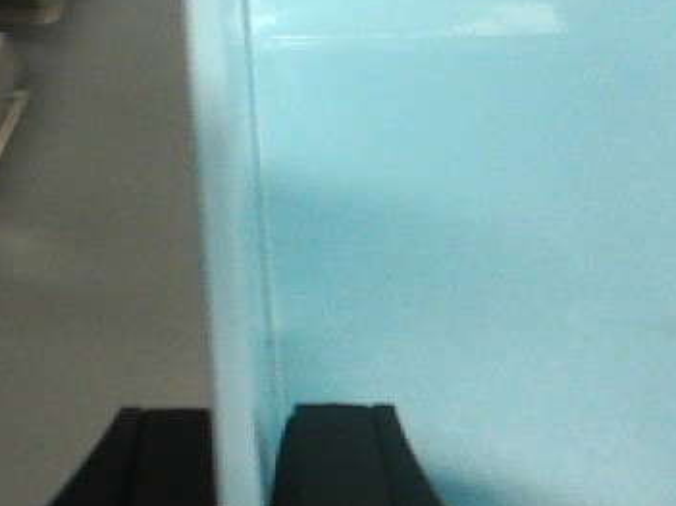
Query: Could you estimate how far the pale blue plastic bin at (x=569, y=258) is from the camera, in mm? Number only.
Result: 184
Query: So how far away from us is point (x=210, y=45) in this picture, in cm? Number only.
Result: 10
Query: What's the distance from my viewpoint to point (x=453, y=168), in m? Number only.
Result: 0.19
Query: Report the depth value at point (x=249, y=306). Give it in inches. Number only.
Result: 4
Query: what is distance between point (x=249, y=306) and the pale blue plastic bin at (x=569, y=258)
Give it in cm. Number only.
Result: 10
